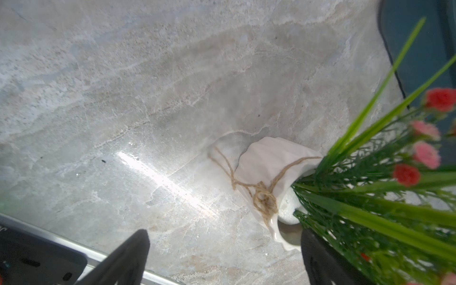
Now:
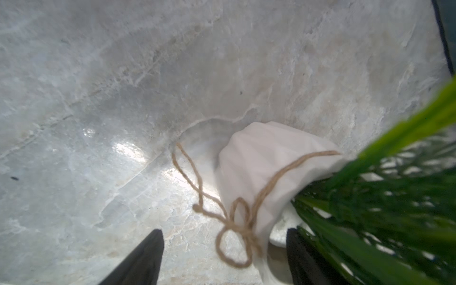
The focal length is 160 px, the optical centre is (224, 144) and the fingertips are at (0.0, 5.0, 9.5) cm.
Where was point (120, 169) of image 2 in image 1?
[171, 161]
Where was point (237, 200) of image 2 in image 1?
[260, 183]
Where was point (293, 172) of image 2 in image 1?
[295, 166]
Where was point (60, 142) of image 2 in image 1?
[138, 139]
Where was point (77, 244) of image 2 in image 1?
[130, 217]
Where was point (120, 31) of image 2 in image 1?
[188, 72]
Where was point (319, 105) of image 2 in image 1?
[313, 128]
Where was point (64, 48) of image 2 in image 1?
[154, 80]
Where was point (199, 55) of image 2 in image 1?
[234, 89]
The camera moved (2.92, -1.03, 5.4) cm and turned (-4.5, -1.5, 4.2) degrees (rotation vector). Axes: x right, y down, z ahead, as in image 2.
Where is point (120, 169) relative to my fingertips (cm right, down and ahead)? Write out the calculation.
Same point in image 1: (171, 161)
Lens distortion: small
With the camera's turn undone = (171, 161) rotated by (4.5, 1.5, -4.2) degrees = (177, 152)
Disparity in x = 177 - 120 = 57 px
Pixels from centre = 177 - 224 = -47 px
Depth = (focal length · move right - pixels from centre · move ahead) / disparity = (160 · 2.92 - (-47) · 5.4) / 57 = (467.2 - (-253.8)) / 57 = 721 / 57 = 12.6 cm
Right of the camera ≈ -8.3 cm
Down from the camera ≈ 1.8 cm
From the fingertips = (right, down, depth) - fingertips = (-8.3, 1.8, 12.6) - (0.0, 5.0, 9.5) = (-8.3, -3.2, 3.1) cm
Would closing now pinch that exact spot? no
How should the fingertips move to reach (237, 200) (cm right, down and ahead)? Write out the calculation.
Same point in image 1: (260, 183)
Lens distortion: small
With the camera's turn undone = (260, 183) rotated by (4.5, 1.5, -4.2) degrees = (266, 167)
Disparity in y = 167 - 200 = -33 px
Pixels from centre = 167 - 144 = 23 px
Depth = (focal length · move down - pixels from centre · move ahead) / disparity = (160 · (-1.03) - 23 · 5.4) / (-33) = (-164.8 - 124.2) / (-33) = -289 / (-33) = 8.8 cm
Right of the camera ≈ 0.7 cm
Down from the camera ≈ 2.9 cm
From the fingertips = (right, down, depth) - fingertips = (0.7, 2.9, 8.8) - (0.0, 5.0, 9.5) = (0.7, -2.1, -0.7) cm
Would closing now pinch that exact spot? no
